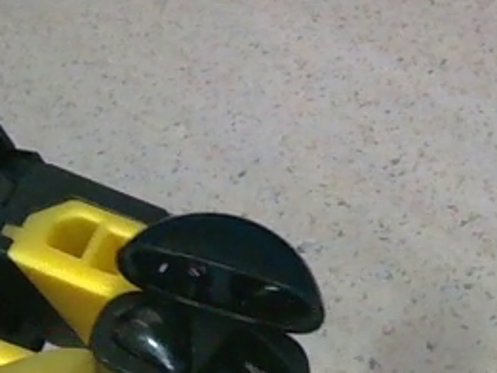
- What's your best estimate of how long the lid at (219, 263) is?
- About 4.1 cm, I think.
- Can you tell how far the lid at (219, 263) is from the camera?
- It's about 15.6 cm away.
